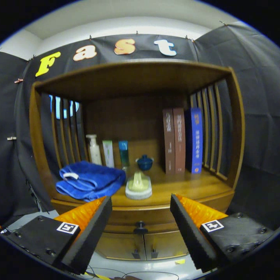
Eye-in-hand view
depth from camera for the white pump bottle at x=93, y=149
(A) 2049 mm
(B) 1037 mm
(C) 265 mm
(D) 525 mm
(D)
Give the depth of the dark round knob at x=140, y=225 relative to the camera.
(A) 123 mm
(B) 249 mm
(B)
Camera-to-spot at x=88, y=194 range?
(A) 159 mm
(B) 287 mm
(B)
Range to the countertop at x=184, y=187?
(A) 3091 mm
(B) 1494 mm
(C) 722 mm
(D) 349 mm
(D)
